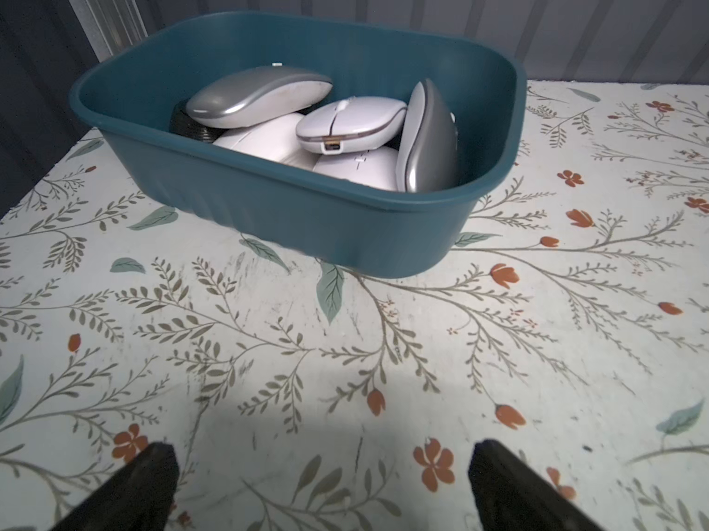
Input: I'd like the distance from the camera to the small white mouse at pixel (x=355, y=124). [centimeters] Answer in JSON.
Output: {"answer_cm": 16.7}
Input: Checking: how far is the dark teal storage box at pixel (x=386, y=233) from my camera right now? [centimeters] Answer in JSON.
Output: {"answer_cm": 14.1}
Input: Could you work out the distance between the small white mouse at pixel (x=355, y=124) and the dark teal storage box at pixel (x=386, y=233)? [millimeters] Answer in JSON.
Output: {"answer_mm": 64}
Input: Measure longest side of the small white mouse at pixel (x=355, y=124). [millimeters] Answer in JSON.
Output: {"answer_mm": 62}
